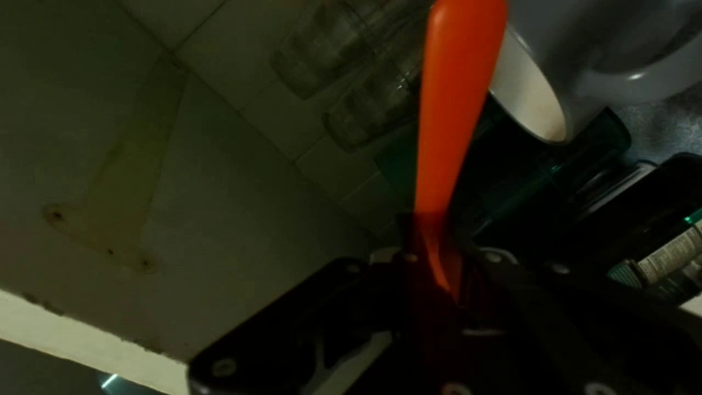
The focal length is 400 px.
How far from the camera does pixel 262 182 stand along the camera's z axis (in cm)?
34.7

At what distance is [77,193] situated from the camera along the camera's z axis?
0.538 ft

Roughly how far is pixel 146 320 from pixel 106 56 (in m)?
0.20

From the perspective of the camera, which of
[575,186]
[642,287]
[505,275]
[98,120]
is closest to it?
[505,275]

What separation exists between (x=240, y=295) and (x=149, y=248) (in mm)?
54

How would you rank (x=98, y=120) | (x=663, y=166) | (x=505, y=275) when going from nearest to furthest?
(x=505, y=275) < (x=98, y=120) < (x=663, y=166)

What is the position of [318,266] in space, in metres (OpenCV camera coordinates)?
(-0.029, 0.055, 0.328)

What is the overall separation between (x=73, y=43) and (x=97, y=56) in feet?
0.05

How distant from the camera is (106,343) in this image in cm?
13.6

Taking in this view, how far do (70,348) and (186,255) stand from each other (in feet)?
0.22

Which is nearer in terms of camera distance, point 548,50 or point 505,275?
point 505,275

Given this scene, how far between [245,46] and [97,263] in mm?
292

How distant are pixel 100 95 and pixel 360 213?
356 mm

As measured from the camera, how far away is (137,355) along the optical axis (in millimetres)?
143

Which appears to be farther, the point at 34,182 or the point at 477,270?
the point at 34,182

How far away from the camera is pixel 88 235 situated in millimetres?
155

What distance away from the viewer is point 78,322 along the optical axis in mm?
129

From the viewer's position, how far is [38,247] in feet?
0.44

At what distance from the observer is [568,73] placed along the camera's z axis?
0.523 feet

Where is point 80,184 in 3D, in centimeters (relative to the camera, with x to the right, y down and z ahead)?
(-11.5, -0.6, 16.9)

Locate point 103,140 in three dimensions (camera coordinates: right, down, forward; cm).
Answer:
(-12.6, -3.0, 20.2)

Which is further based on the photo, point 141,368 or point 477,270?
point 141,368

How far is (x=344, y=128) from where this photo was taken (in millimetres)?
402
